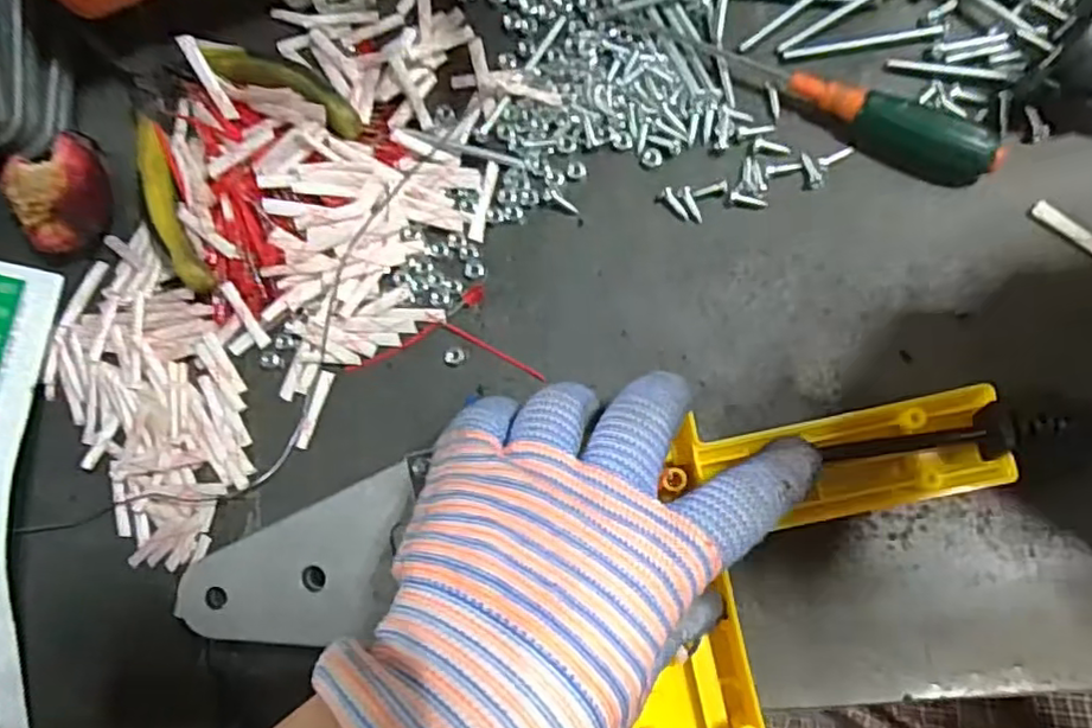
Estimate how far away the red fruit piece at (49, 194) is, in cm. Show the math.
Edges: (16, 155), (64, 258)
Physical size: about 4.8 cm
Size in the image = sqrt((64 - 16)^2 + (258 - 155)^2) = 114 px
Focal length: about 720 px
Depth = focal length * physical size / size in the image = 720 * 4.8 / 114 = 30.3 cm
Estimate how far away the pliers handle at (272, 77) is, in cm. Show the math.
Edges: (200, 43), (364, 125)
Physical size: about 7.3 cm
Size in the image = sqrt((364 - 200)^2 + (125 - 43)^2) = 183 px
Depth = focal length * physical size / size in the image = 720 * 7.3 / 183 = 28.7 cm
